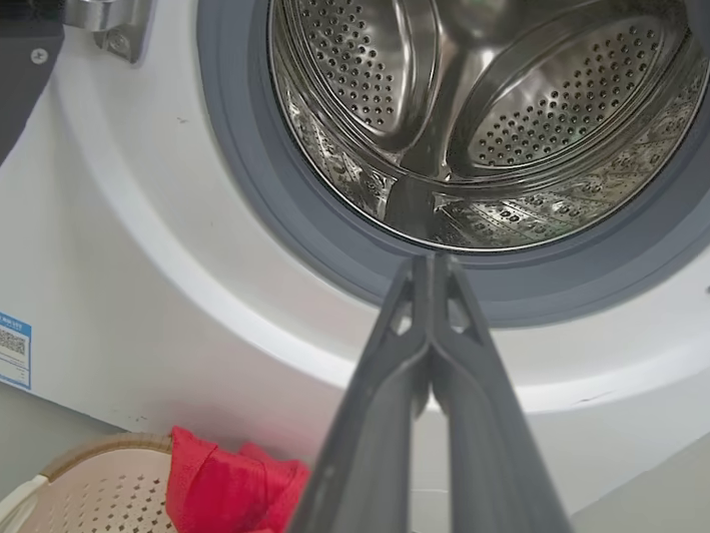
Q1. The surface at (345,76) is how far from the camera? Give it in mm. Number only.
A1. 674

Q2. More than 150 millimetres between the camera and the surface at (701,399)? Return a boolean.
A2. true

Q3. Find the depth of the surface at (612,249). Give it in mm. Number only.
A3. 334

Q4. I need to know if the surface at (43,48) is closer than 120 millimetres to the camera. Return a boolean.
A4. false

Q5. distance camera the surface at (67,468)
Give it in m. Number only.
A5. 0.390

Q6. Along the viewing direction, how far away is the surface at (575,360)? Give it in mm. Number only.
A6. 375

